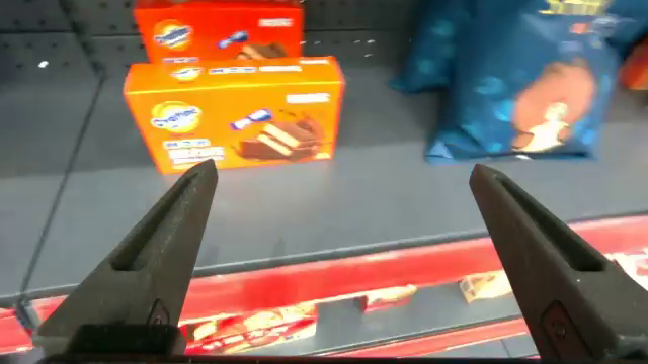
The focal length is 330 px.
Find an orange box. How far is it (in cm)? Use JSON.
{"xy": [244, 112], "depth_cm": 28.9}
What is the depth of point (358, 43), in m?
0.467
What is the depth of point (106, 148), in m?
0.347
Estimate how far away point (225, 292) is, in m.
0.270
